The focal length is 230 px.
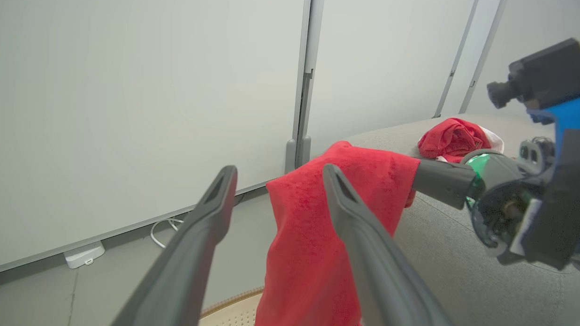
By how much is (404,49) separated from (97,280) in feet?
4.54

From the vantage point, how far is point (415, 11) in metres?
0.92

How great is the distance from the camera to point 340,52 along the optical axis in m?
0.83

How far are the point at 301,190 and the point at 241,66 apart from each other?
0.57m

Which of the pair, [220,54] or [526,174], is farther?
[220,54]

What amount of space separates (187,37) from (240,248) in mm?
620

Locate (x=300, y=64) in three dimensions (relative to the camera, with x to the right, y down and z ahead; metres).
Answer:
(0.036, -0.335, 0.764)

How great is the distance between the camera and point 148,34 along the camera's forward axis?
19.68 inches

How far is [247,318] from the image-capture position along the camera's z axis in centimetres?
46.9

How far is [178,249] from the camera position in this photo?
0.215 feet

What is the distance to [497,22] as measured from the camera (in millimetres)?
1061

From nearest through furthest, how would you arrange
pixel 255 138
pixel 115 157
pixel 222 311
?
pixel 222 311 < pixel 115 157 < pixel 255 138

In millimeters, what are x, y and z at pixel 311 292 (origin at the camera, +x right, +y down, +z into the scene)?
(18, 108, 193)

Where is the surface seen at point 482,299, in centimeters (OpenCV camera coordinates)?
(30.3, 21.5, 35.6)

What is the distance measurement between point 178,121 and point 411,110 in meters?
1.19

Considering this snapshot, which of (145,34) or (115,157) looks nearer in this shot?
(145,34)

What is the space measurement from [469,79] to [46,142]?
175.2 cm

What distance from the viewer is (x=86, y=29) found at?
435 millimetres

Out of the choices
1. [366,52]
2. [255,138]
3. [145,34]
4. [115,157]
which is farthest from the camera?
[366,52]

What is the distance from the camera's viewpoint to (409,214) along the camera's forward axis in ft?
1.47

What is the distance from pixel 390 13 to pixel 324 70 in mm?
357

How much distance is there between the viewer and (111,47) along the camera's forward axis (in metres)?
0.47

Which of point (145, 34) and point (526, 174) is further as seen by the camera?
point (145, 34)
